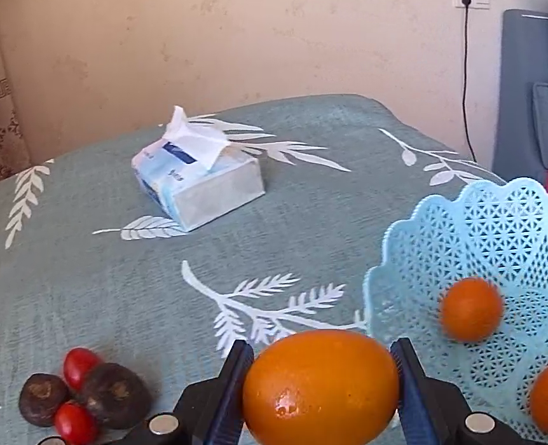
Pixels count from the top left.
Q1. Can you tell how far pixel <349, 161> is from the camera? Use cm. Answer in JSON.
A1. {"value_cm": 42.9}

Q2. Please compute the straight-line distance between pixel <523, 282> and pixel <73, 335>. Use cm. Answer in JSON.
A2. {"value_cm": 33.8}

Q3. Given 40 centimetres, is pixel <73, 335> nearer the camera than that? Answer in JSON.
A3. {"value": true}

